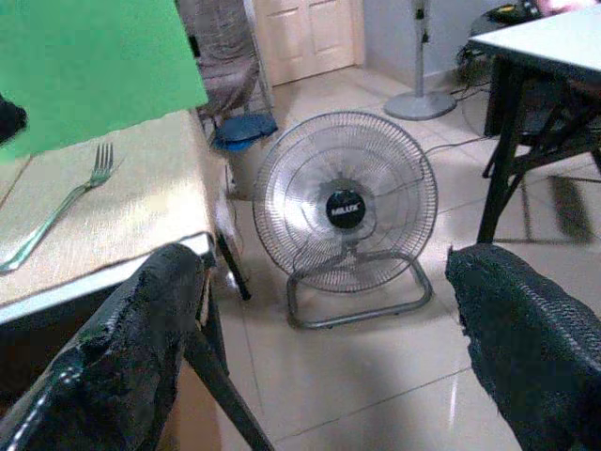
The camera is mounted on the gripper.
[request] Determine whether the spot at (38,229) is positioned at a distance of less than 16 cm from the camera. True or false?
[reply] false
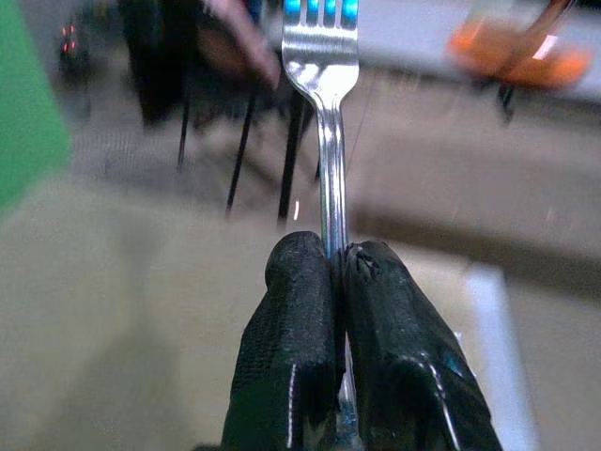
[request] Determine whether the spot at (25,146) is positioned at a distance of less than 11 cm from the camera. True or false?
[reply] false
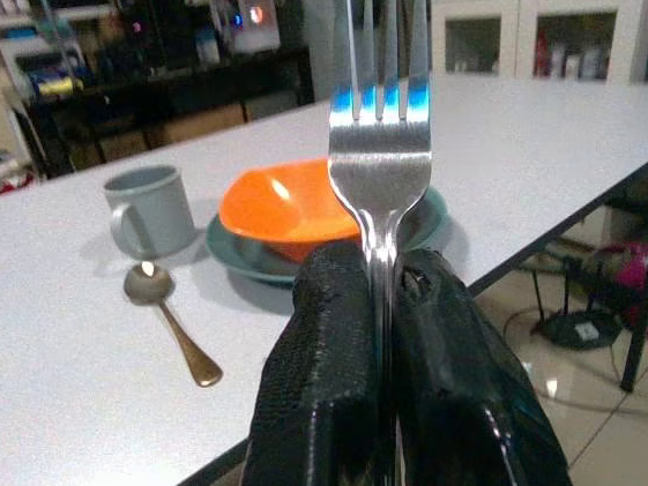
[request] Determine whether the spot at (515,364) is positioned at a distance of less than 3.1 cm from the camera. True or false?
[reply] false
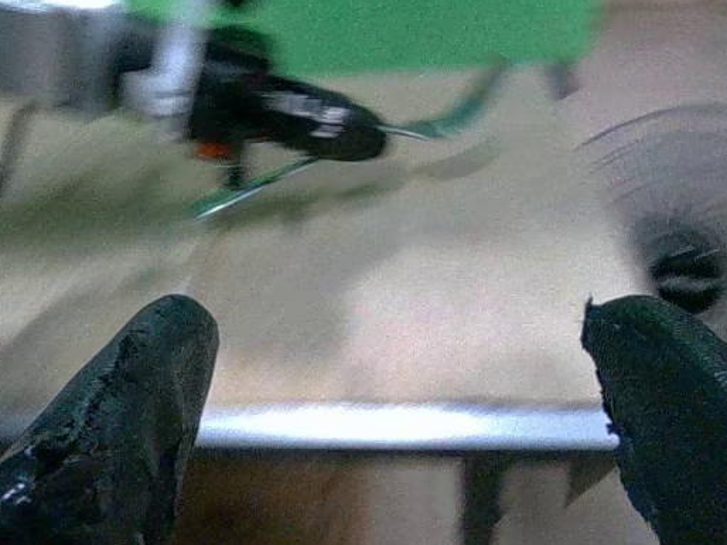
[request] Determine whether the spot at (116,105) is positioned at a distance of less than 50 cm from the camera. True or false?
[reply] true
